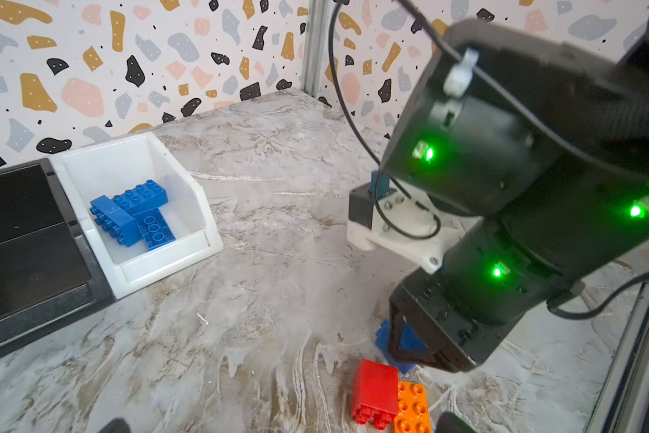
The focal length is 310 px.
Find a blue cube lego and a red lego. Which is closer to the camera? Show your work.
Blue cube lego: at (157, 234), depth ~ 36.1 cm
Red lego: at (376, 379), depth ~ 26.3 cm
Comparison: 26.3 < 36.1
Answer: red lego
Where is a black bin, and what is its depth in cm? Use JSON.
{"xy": [5, 278], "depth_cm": 33.3}
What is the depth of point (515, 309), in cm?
18.0
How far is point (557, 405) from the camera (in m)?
0.292
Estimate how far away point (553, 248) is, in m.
0.149
